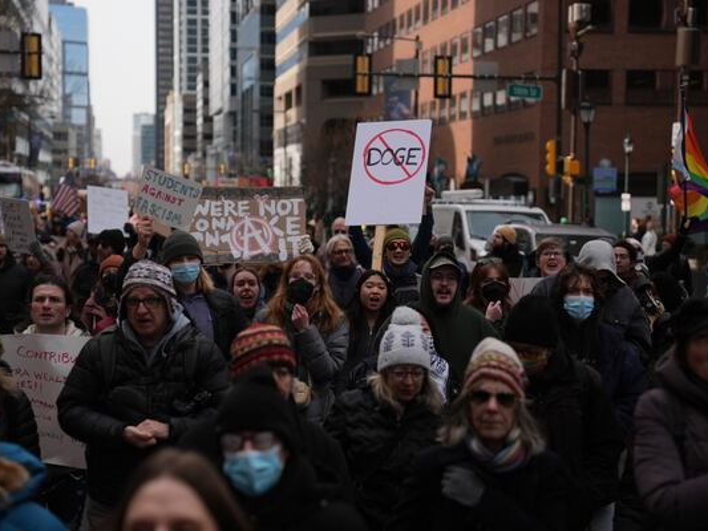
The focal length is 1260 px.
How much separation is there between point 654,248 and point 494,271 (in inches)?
786

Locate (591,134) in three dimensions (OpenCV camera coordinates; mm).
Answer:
(10227, -5628, 54254)

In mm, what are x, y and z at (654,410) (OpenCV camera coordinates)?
(1019, 494, 4279)

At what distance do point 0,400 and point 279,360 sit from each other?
68.9 inches

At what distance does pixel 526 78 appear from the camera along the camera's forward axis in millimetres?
30633

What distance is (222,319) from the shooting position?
7.61 metres

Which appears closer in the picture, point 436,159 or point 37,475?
point 37,475

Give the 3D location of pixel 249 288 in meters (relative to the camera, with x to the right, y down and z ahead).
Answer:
(-0.77, 0.17, 9.25)

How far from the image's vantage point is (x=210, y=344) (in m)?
5.78

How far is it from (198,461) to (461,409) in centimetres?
157

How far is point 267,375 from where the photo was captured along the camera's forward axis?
3.96m

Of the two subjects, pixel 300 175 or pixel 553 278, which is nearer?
pixel 553 278

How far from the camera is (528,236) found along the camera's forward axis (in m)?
19.3

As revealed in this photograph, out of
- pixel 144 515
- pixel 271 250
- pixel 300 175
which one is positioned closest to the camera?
pixel 144 515

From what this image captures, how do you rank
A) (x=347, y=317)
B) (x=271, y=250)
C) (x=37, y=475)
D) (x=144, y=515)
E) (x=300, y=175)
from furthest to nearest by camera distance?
(x=300, y=175)
(x=271, y=250)
(x=347, y=317)
(x=37, y=475)
(x=144, y=515)

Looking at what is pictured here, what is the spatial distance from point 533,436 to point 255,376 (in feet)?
3.61

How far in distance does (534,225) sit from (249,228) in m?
9.14

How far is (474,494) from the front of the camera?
14.1 ft

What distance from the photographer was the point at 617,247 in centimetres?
1017

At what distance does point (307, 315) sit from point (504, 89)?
2105 inches

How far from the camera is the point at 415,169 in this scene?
10.7m

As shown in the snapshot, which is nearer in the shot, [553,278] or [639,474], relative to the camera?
[639,474]

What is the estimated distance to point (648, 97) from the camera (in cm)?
5458
